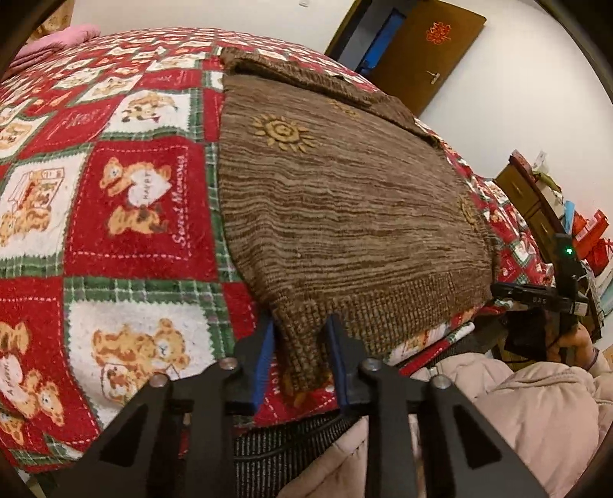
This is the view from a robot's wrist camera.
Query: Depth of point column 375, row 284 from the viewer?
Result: 5.9 in
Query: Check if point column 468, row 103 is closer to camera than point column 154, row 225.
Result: No
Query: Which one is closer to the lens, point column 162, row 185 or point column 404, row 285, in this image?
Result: Point column 162, row 185
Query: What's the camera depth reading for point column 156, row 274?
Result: 3.8 in
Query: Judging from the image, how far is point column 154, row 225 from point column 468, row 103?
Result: 96.7 in
